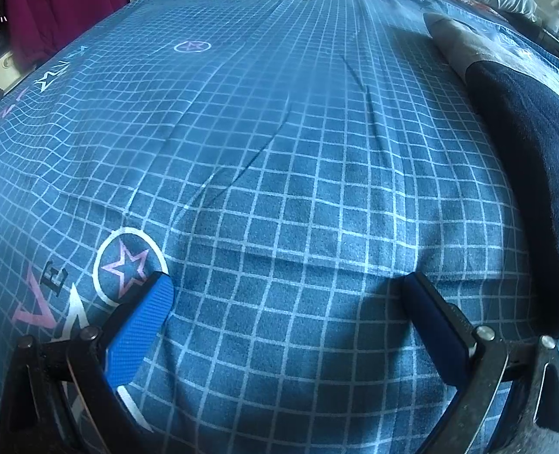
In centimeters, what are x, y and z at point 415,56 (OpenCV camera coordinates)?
(14.0, -17.3, 20.9)

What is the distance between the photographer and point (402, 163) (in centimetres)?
13.2

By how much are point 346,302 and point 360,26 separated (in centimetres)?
31.5

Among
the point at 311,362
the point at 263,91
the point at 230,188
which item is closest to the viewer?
the point at 311,362

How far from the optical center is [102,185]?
0.128 m

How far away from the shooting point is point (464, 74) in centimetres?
17.3

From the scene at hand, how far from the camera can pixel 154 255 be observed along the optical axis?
113 mm

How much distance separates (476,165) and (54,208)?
25.9 cm

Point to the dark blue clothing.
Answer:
[557,187]

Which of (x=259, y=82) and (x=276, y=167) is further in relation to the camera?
(x=259, y=82)

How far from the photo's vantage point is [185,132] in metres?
0.149

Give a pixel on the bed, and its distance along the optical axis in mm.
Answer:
[271,136], 145 mm

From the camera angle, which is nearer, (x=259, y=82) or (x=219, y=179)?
(x=219, y=179)

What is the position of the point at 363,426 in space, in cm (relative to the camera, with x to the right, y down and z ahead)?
(3.2, 7.9, 8.0)

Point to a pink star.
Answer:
(127, 266)

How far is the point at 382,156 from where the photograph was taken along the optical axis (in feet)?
0.442

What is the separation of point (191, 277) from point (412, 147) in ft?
0.448

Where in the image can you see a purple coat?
[55,1]

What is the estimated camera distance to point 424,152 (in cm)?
13.6

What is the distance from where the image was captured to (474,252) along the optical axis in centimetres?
10.4

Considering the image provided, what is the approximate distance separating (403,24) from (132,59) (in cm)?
35.3
